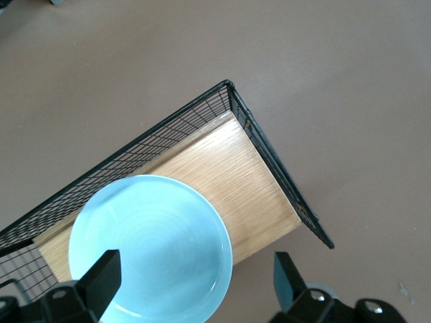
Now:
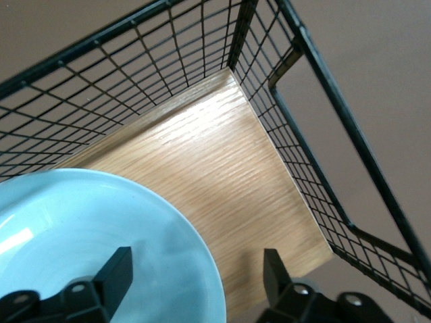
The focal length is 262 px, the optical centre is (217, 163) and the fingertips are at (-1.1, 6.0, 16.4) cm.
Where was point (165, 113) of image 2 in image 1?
[194, 140]
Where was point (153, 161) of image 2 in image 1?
[188, 168]
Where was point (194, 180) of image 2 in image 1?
[212, 178]
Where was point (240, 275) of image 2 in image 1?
[242, 235]
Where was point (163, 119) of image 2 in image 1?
[192, 143]
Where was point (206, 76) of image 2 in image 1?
[217, 116]
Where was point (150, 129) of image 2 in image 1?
[185, 149]
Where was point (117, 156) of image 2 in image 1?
[167, 166]
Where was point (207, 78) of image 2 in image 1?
[218, 117]
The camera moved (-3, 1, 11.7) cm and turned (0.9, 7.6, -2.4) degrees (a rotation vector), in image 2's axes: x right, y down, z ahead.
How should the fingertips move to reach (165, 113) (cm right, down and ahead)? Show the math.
Same point in image 1: (194, 140)
Lens distortion: small
Corrected for the turn = (194, 140) rotated by (-0.9, -7.6, 2.4) degrees = (159, 142)
Parallax in y = 142 − 113 = 29 px
Pixels from centre = 142 − 163 = -21 px
Depth = (focal length × move down − pixels from centre × move ahead) / parallax = (262 × 1 − (-21) × 11.7) / 29 = (262 − (-245.7)) / 29 = 507.7 / 29 = 17.5 cm
Right of the camera = (x − centre x) × depth / focal length = (165 − 217) × 17.5 / 262 = -3.5 cm
Down from the camera = (y − centre y) × depth / focal length = (113 − 163) × 17.5 / 262 = -3.3 cm
From the fingertips = (right, down, depth) − fingertips = (-3.5, -3.3, 17.5) − (-1.1, 6.0, 16.4) = (-2.4, -9.3, 1.1) cm
If I closed now, would that point be between the fingertips? no
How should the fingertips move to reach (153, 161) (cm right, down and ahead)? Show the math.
Same point in image 1: (188, 168)
Lens distortion: small
Corrected for the turn = (188, 168) rotated by (-0.9, -7.6, 2.4) degrees = (152, 170)
Parallax in y = 170 − 161 = 9 px, too small to triangulate
Depth by eye ≈ 17.6 cm
Right of the camera = (x − centre x) × depth / focal length = (153 − 217) × 17.6 / 262 = -4.3 cm
Down from the camera = (y − centre y) × depth / focal length = (161 − 163) × 17.6 / 262 = -0.1 cm
From the fingertips = (right, down, depth) − fingertips = (-4.3, -0.1, 17.6) − (-1.1, 6.0, 16.4) = (-3.2, -6.1, 1.2) cm
If I closed now, would that point be between the fingertips? no
